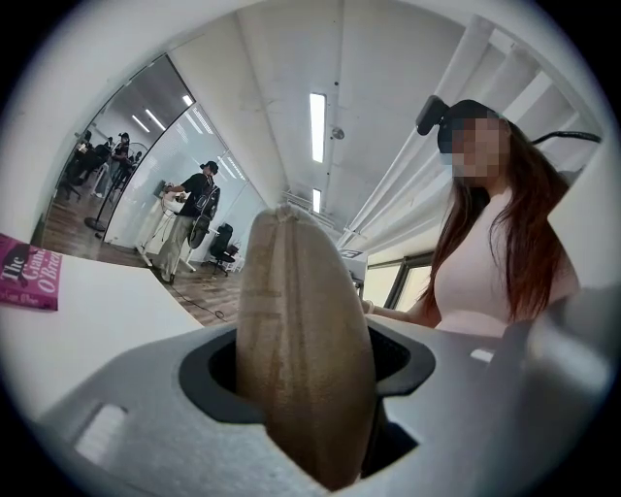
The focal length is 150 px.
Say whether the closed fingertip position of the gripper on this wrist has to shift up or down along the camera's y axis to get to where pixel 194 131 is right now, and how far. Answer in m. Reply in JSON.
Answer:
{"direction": "up", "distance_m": 2.109}

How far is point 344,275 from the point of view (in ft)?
0.288

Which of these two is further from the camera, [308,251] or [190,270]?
[190,270]

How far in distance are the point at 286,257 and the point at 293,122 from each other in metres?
3.604

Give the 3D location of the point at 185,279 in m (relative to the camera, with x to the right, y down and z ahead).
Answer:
(-2.133, 0.578, 2.046)

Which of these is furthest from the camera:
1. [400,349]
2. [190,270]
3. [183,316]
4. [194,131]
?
[190,270]

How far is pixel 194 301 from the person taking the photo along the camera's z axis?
1.669 metres

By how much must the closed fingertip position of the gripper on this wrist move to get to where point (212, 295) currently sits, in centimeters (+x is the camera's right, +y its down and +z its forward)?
(-166.7, 80.5, 206.2)

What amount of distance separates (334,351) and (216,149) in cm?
368.9

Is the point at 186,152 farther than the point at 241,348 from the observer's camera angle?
Yes

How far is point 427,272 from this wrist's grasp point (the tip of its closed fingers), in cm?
185.0

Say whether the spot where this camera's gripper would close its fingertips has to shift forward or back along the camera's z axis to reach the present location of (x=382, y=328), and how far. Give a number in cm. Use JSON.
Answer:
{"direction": "back", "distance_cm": 3.2}

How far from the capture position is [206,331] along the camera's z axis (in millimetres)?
72

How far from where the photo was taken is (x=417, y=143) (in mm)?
678

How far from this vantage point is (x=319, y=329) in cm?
7.0

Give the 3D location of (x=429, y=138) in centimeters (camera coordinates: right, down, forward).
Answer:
(70.7, -63.6, 60.4)

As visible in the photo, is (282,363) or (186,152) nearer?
(282,363)

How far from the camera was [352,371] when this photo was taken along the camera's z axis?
6.2 centimetres

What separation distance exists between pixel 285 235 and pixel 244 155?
3927 millimetres

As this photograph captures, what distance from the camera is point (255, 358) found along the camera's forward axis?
0.063 m

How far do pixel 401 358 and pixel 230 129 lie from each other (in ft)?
12.029

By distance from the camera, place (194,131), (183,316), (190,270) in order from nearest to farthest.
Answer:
(183,316)
(194,131)
(190,270)

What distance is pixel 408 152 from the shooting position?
775mm

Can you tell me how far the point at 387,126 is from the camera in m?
1.729

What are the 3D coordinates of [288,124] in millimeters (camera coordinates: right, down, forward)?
(-464, -2646, 2652)

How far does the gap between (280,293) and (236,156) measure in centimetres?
383.6

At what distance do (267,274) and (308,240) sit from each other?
31 millimetres
